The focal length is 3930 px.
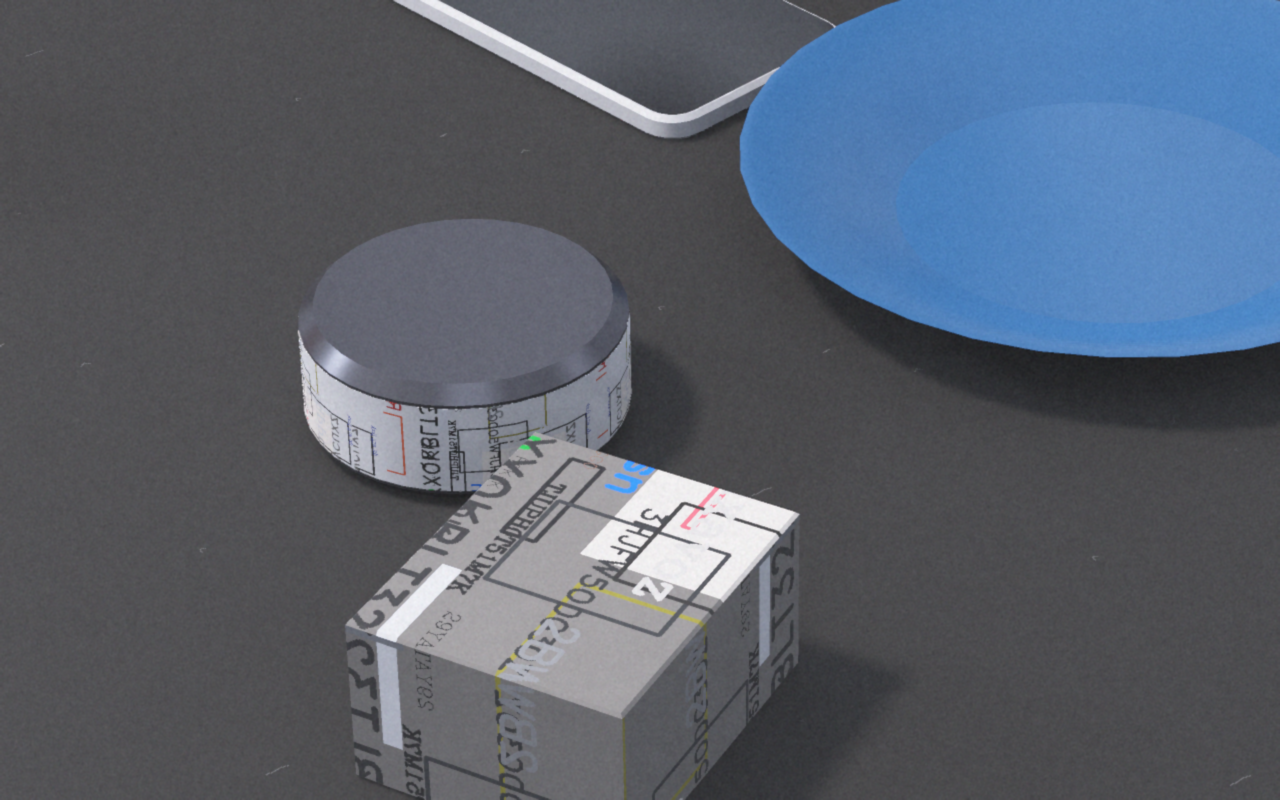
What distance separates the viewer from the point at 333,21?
1.198 meters

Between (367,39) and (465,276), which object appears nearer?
(465,276)

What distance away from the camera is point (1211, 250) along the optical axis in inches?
42.39

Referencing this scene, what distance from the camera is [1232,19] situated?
3.779 feet

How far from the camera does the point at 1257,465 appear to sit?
39.39 inches

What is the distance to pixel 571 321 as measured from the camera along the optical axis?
99.7 centimetres

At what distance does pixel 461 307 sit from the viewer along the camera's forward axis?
1.003 metres

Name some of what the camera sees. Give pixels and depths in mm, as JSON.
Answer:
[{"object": "box", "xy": [575, 635], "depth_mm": 874}]

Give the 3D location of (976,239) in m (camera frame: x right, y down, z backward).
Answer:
(0.093, -0.044, -1.083)

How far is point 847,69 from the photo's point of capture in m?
1.134

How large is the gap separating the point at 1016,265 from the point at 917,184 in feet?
0.162

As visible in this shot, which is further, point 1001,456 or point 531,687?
point 1001,456

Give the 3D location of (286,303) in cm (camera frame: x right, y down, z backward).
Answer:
(-9.6, -2.6, -107.0)

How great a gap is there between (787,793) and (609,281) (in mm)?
171

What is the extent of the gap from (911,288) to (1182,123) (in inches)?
5.05

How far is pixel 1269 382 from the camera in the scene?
1.031 metres

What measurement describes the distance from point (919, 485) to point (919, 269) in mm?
92
